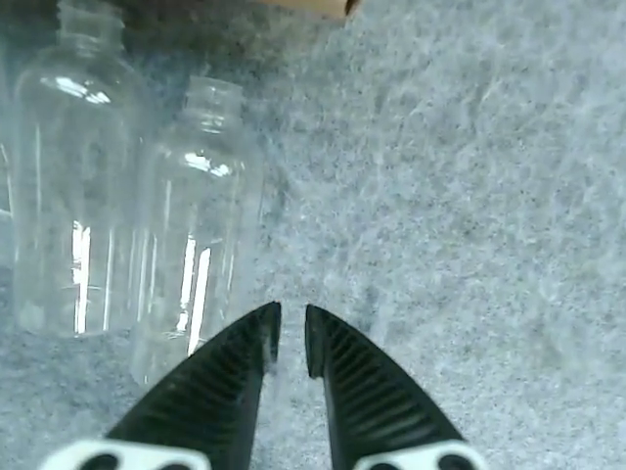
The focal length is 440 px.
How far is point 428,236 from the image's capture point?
180mm

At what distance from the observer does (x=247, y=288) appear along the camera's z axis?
0.613ft

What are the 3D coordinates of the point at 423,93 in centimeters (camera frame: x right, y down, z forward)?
(3.7, -5.3, 16.4)

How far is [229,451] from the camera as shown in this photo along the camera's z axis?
0.260 feet

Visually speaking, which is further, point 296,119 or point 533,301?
point 533,301

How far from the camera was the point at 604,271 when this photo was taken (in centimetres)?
18.5

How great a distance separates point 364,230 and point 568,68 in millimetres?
96

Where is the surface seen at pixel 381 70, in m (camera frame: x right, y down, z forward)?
(0.021, -0.060, 0.161)

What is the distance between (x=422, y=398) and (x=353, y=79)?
4.54 inches

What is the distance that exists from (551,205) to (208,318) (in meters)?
0.15

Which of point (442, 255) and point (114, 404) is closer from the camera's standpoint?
point (442, 255)

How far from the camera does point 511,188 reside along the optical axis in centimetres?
17.4

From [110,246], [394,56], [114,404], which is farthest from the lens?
[114,404]

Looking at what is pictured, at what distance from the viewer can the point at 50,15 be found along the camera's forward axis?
0.512 ft

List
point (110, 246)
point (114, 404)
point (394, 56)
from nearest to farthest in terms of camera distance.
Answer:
point (394, 56)
point (110, 246)
point (114, 404)

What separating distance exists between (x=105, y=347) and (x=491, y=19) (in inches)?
8.05

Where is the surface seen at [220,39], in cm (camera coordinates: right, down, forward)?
(-3.7, -7.0, 15.9)

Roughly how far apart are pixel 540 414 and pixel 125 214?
20.4 centimetres

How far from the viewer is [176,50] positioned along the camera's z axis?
0.16 metres

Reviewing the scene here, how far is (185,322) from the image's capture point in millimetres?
191

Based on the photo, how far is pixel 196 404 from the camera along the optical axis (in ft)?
0.29

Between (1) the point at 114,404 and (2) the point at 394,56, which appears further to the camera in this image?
(1) the point at 114,404
